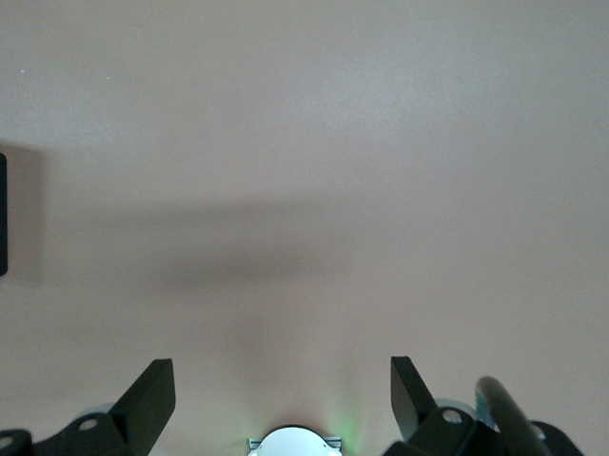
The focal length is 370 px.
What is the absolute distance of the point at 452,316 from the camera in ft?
2.15

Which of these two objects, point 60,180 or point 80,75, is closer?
point 80,75

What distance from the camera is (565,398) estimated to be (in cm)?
68.3

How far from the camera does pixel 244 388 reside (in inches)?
28.15

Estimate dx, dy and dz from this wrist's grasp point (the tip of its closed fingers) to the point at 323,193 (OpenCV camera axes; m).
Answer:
(0.038, -0.120, 0.454)

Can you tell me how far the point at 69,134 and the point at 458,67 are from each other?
0.64 m

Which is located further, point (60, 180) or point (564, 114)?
point (60, 180)

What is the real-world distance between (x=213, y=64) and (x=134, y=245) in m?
0.34

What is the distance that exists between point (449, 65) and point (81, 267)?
28.39 inches

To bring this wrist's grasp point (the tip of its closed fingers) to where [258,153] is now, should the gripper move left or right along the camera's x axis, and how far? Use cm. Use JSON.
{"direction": "left", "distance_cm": 6.9}

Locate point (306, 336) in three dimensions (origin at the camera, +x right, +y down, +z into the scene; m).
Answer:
(0.000, 0.199, 0.681)

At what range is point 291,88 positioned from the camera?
58.2 centimetres

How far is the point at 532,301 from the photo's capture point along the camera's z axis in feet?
2.11

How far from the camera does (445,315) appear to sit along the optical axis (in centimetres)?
65.7

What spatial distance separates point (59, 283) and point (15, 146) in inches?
9.96

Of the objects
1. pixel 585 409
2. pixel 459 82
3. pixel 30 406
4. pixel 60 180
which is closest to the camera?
pixel 459 82

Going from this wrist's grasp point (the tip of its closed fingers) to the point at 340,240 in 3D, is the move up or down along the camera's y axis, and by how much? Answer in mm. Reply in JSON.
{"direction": "up", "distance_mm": 40}

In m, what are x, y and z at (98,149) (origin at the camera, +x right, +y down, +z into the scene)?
(-0.354, -0.136, 0.620)

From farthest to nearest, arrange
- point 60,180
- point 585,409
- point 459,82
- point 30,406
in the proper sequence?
1. point 30,406
2. point 585,409
3. point 60,180
4. point 459,82

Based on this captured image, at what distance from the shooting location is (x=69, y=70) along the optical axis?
592 mm

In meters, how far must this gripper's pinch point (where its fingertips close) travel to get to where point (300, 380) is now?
0.59

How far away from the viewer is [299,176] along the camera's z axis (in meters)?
0.61

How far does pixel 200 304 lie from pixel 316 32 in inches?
19.77

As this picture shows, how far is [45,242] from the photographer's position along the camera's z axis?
66.6 centimetres

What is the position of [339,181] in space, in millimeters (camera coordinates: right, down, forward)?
(54, -79, 612)

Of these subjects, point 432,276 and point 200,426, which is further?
point 200,426

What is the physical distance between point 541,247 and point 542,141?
177 millimetres
